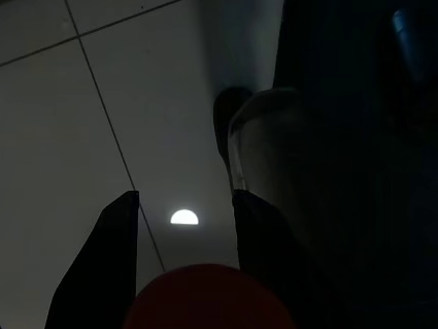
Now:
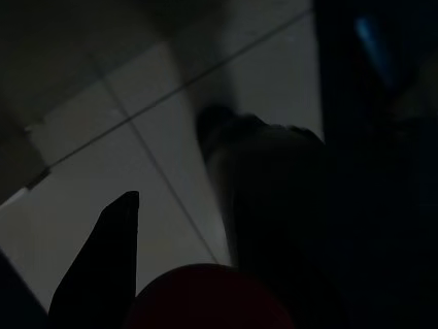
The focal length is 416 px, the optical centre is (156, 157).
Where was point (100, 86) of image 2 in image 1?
out of view
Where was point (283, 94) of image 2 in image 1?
[241, 44]
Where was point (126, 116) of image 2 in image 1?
[76, 32]
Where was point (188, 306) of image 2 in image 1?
on the gripper
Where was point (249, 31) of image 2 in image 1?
out of view
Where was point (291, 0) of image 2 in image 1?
out of view
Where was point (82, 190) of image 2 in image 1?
[14, 103]
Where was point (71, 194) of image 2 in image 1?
[2, 105]
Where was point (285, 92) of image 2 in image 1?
[244, 42]
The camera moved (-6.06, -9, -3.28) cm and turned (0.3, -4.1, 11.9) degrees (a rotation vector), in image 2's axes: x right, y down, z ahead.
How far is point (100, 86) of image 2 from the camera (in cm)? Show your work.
In image 1: out of view, so can't triangulate
Depth ≈ 61.7 cm
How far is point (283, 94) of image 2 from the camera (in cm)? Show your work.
In image 1: (241, 44)
Lens distortion: small
Corrected for the turn = (241, 44) rotated by (-0.3, 4.1, -11.9) degrees = (247, 26)
Shift in y = 26 - 94 = -68 px
Pixels from centre = 26 - 157 = -131 px
Depth = (focal length × move down - pixels from centre × move ahead) / shift = (416 × (-9) - (-131) × (-3.28)) / (-68) = (-3744 - 429.68) / (-68) = -4173.68 / (-68) = 61.4 cm
